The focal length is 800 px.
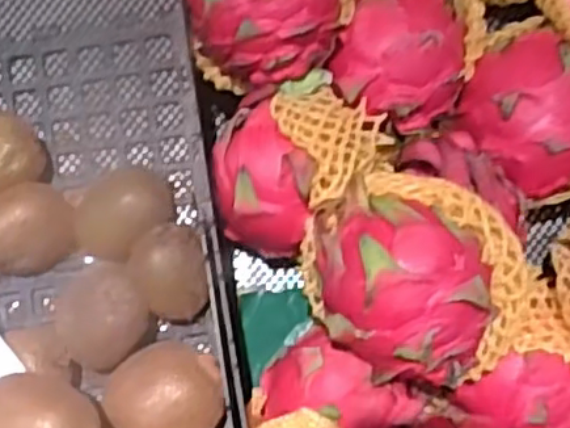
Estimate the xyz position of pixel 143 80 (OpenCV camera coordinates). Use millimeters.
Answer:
(-103, -94, 579)

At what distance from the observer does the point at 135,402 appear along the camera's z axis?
47.6 centimetres

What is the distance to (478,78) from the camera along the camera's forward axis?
1.784 ft

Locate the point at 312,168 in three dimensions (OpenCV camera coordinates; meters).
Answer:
(0.014, -0.025, 0.473)

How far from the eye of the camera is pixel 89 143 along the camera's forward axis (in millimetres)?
567

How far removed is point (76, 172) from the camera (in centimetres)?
56.3

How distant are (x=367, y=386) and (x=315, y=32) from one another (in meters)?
0.207

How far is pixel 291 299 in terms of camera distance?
0.565 meters

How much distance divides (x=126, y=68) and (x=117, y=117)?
0.036m

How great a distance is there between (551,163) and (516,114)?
0.121 ft

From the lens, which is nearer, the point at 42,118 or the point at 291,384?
the point at 291,384

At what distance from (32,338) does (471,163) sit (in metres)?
0.290

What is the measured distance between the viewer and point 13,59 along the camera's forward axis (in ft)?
1.874

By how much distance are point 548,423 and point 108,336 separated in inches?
10.61

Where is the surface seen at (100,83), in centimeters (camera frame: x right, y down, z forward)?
(-13.4, -9.2, 57.5)

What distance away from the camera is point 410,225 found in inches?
16.81

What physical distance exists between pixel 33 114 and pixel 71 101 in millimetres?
29

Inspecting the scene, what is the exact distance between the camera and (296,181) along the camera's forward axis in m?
0.474

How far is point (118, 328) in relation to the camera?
0.480 meters
